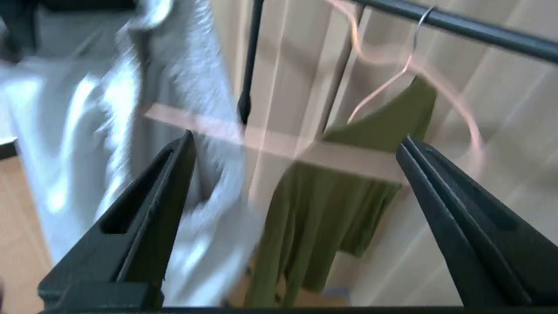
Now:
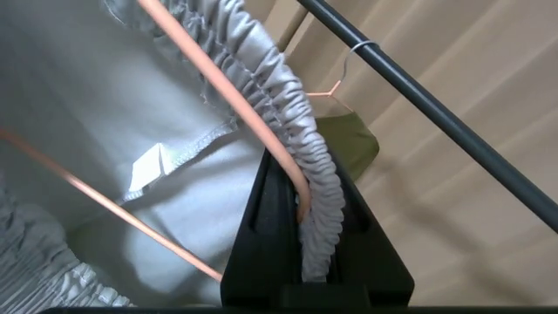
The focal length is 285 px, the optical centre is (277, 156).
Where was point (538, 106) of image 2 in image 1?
out of view
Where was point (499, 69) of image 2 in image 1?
out of view
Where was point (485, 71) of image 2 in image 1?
out of view
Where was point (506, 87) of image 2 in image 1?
out of view
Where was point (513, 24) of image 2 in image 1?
out of view
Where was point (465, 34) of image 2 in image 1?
out of view
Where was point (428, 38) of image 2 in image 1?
out of view
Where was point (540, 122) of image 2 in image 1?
out of view
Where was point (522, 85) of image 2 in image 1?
out of view
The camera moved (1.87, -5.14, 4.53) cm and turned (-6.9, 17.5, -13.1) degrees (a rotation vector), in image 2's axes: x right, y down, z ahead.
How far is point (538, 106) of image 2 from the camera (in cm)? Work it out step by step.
In image 1: out of view, so can't triangulate
Depth ≈ 47.4 cm
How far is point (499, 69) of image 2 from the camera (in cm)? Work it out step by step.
In image 1: out of view, so can't triangulate
Depth ≈ 48.2 cm
